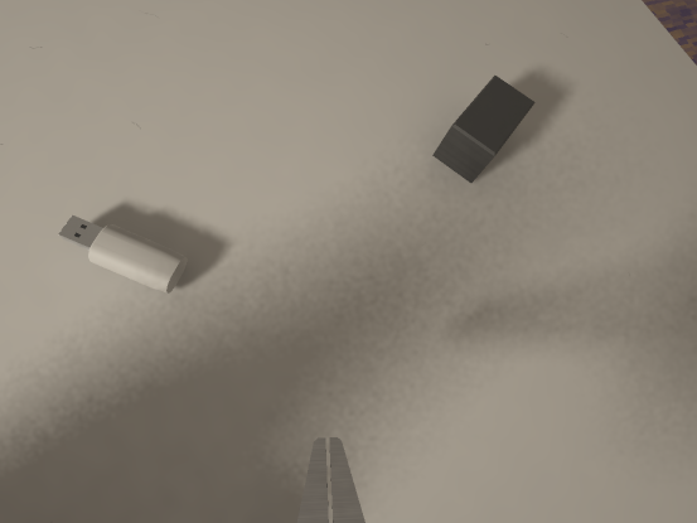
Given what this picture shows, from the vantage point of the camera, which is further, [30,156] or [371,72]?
[371,72]

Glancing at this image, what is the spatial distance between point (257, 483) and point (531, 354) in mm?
108

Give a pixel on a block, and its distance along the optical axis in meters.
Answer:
(483,129), 0.182 meters

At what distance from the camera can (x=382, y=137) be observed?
198mm

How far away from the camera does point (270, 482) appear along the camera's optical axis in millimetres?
141

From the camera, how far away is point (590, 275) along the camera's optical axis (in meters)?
0.193

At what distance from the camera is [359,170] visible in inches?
7.45

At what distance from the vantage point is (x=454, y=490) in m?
0.151

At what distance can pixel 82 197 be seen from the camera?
0.527 feet

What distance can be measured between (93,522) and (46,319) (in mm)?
63

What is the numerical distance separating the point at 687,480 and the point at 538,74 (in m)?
0.185

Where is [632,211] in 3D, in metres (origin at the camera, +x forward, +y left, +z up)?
(0.211, -0.128, 0.023)

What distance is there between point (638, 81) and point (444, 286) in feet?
0.563

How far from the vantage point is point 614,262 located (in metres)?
0.198

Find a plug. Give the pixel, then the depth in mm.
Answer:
[126, 253], 146 mm

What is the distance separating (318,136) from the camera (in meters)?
0.191

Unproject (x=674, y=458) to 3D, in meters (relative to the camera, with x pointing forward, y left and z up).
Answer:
(0.171, -0.117, -0.071)
